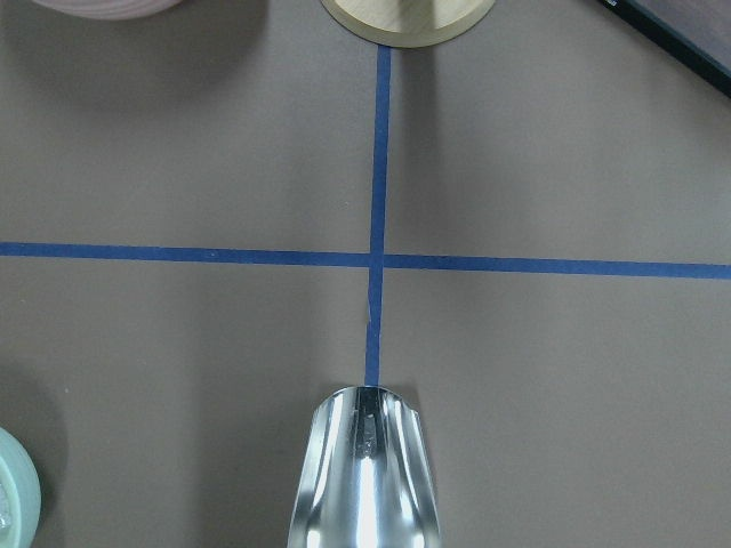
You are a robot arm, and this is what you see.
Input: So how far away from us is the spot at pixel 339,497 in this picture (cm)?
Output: 34.7 cm
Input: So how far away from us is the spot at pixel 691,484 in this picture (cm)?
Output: 36.7 cm
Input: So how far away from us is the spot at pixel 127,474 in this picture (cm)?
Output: 37.8 cm
